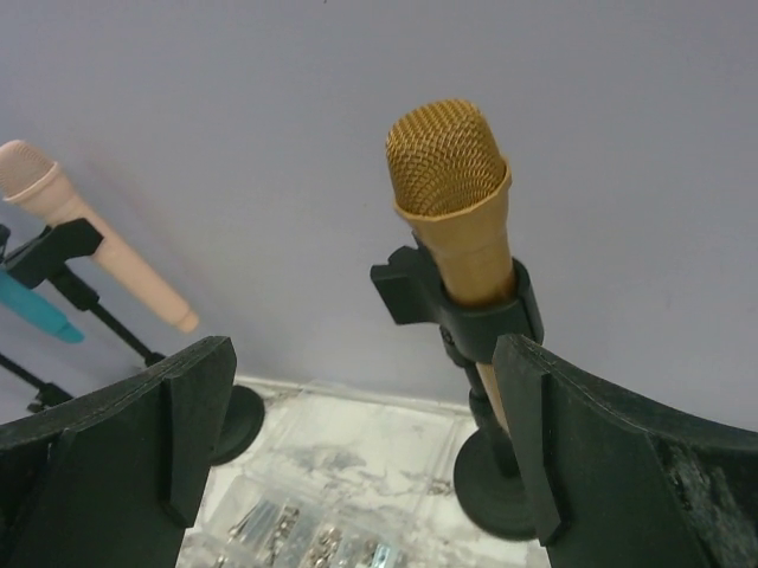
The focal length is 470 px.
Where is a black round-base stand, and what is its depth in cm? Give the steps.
Pixel: (490, 496)
Endpoints: (459, 455), (530, 539)
Size in pixels = √((530 − 459)² + (539 − 455)²) = 110 px
Actual size ≈ 9.4 cm
Depth = focal length × actual size / size in pixels = 470 × 9.4 / 110 = 40.2 cm
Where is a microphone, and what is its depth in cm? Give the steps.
Pixel: (448, 168)
Endpoints: (399, 213), (507, 196)
Size in pixels = √((507 − 399)² + (213 − 196)²) = 109 px
Actual size ≈ 4.2 cm
Depth = focal length × actual size / size in pixels = 470 × 4.2 / 109 = 18.1 cm
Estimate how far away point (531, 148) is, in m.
0.26
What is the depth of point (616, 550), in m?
0.07
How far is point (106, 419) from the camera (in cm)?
8.2
